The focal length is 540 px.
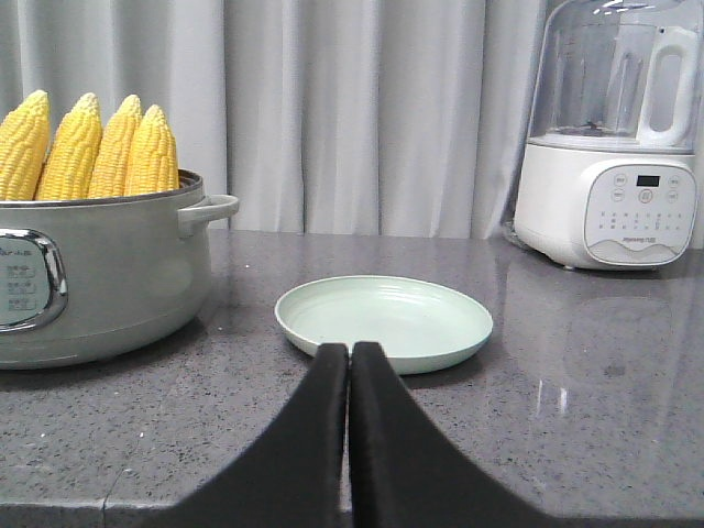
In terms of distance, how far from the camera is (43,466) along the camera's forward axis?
1.040 ft

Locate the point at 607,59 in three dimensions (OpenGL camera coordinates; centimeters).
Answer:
(35.0, 25.5, -74.4)

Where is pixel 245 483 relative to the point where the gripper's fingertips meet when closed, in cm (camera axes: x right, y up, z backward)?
(-1.3, 0.1, 5.4)

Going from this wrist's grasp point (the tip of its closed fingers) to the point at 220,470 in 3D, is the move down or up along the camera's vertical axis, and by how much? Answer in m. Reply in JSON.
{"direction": "down", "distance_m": 0.101}

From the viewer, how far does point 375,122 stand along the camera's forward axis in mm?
859

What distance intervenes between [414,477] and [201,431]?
32.1 cm

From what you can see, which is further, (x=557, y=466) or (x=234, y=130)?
(x=234, y=130)

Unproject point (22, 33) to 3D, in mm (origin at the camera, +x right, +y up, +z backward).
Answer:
(-485, 316, -809)

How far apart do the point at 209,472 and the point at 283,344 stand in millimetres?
176

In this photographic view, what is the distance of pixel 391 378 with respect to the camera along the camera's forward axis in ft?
0.321

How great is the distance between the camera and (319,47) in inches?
33.26

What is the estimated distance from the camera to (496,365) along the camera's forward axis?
46.6 centimetres

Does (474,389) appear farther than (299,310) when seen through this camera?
No

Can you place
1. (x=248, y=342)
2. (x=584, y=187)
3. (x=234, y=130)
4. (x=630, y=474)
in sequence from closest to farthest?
1. (x=630, y=474)
2. (x=248, y=342)
3. (x=584, y=187)
4. (x=234, y=130)

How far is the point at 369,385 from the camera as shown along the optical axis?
9.5 cm

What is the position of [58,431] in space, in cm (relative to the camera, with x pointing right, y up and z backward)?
(-18.6, -11.8, -35.0)

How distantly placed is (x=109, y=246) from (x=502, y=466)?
0.306 metres

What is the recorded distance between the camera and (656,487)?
0.323m

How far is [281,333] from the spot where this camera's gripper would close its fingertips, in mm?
397

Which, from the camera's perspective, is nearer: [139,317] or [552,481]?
[552,481]

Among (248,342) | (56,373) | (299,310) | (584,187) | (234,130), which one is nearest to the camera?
(56,373)

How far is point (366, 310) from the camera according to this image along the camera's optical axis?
1.809ft

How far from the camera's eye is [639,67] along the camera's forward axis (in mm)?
724

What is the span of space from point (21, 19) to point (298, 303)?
2.105 ft

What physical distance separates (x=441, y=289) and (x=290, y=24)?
1.607 ft

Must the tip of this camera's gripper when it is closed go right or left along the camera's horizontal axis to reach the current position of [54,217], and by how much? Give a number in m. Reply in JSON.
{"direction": "left", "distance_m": 0.202}

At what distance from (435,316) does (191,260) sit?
23.8 cm
